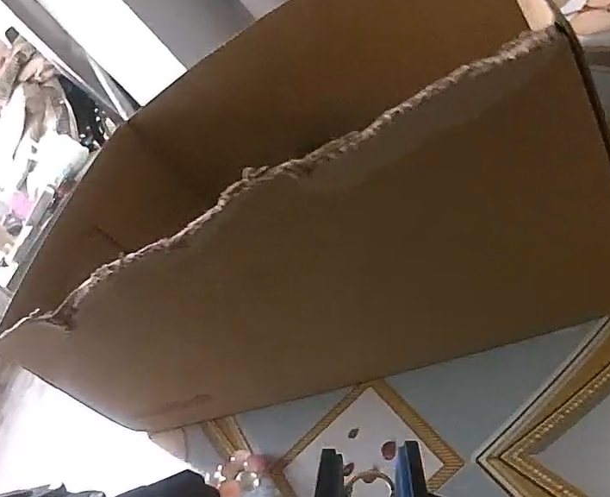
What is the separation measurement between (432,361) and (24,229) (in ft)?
5.680

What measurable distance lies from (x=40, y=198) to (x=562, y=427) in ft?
5.796

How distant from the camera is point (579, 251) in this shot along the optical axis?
6.04 inches

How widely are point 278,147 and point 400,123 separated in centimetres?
28.0

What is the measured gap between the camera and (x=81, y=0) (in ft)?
5.528

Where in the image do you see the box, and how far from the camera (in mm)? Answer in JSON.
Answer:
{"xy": [370, 248], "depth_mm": 166}

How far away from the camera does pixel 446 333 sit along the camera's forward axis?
19.3 centimetres

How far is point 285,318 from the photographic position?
0.199 m

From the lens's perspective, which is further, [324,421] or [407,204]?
[324,421]

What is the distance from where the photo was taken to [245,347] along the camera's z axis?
218 millimetres

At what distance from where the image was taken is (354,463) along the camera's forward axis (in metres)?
0.204

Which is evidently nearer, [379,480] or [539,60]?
[539,60]

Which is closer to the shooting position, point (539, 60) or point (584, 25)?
point (539, 60)

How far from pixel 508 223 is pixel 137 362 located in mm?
178

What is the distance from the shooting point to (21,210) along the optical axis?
1.724 metres

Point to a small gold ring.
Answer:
(368, 495)

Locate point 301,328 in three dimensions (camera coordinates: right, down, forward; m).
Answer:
(-0.001, 0.030, 0.202)

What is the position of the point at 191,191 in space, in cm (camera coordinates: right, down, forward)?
(-9.6, -4.9, 44.2)

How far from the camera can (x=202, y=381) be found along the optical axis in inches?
9.63
